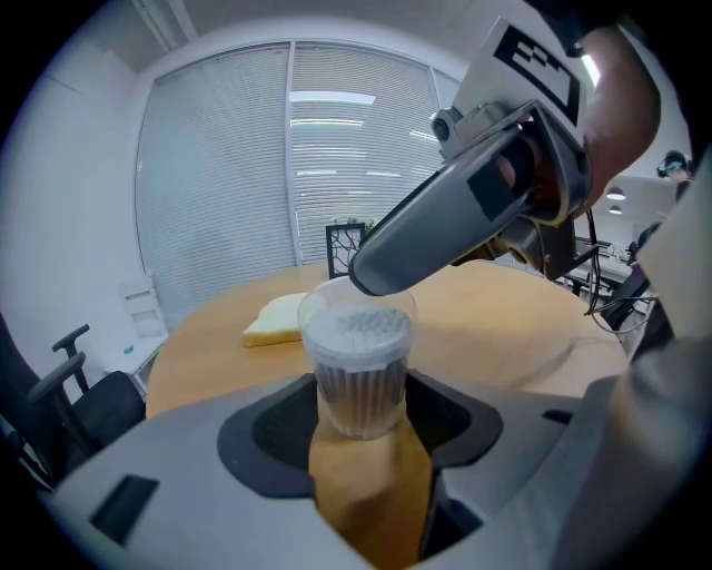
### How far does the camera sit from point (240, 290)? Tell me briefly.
The distance from the camera to point (240, 290) is 17.5 inches.

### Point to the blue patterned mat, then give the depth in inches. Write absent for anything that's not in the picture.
absent

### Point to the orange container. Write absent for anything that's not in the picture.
absent

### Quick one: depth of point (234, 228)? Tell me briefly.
The depth of point (234, 228) is 30.5 inches.

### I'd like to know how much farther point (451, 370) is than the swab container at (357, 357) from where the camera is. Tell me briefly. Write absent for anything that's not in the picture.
The difference in camera distance, point (451, 370) minus the swab container at (357, 357), is 2.6 inches.

